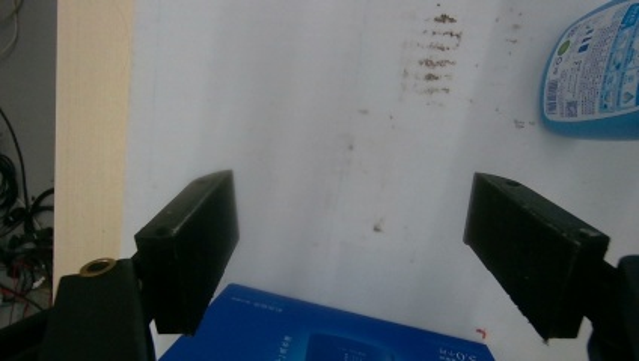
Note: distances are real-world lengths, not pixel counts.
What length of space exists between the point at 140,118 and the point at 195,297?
279 mm

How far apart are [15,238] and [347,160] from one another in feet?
4.687

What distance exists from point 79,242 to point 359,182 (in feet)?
1.030

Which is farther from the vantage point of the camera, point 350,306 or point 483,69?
point 350,306

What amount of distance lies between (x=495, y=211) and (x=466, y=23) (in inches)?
8.84

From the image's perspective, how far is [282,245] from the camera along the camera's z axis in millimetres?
305

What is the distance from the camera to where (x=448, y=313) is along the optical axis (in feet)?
0.971

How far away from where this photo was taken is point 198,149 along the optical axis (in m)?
0.301

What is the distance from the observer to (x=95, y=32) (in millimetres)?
318

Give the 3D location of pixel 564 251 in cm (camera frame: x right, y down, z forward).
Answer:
(4.9, 1.4, 6.6)

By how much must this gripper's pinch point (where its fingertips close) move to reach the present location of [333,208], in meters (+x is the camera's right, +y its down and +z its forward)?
(0.003, 0.017, 0.180)

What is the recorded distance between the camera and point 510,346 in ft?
0.965

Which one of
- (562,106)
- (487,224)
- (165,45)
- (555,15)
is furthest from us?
(165,45)

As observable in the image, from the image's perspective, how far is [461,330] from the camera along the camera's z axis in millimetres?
297

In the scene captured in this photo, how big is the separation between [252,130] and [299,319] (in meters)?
0.170

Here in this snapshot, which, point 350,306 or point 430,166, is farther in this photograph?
point 350,306

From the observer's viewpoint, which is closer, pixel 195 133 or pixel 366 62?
pixel 366 62

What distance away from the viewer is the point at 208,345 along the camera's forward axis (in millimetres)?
231

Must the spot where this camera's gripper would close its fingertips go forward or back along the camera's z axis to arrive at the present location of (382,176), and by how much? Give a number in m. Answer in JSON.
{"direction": "forward", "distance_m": 0.170}

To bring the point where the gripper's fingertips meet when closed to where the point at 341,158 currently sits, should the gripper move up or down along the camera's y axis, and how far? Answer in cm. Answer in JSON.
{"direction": "up", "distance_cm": 2.7}

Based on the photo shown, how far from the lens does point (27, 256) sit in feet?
3.803

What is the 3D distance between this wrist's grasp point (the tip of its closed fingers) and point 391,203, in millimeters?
181

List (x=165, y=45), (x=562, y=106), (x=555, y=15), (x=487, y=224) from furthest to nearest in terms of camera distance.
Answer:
(x=165, y=45)
(x=555, y=15)
(x=562, y=106)
(x=487, y=224)

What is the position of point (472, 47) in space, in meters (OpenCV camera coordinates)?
(0.121, -0.106, 0.258)

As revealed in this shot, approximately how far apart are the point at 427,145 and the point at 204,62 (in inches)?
8.12

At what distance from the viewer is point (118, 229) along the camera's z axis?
1.139 feet

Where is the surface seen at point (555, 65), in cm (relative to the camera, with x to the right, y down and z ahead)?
(17.1, -8.4, 23.6)
